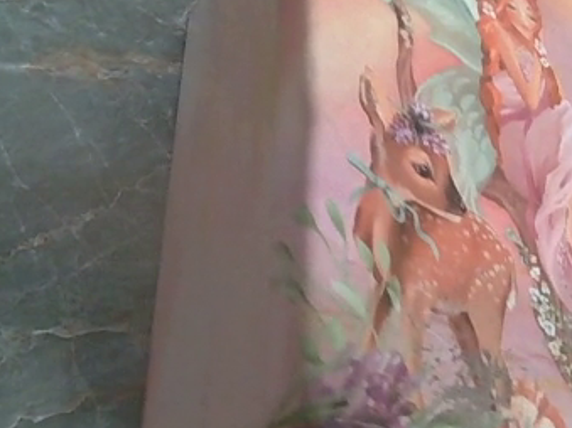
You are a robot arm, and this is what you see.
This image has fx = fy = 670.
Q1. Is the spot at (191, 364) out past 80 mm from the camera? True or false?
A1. true

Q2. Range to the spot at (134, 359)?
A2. approximately 185 mm

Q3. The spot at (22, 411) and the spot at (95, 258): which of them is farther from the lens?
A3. the spot at (95, 258)

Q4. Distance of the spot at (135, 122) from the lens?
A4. approximately 217 mm

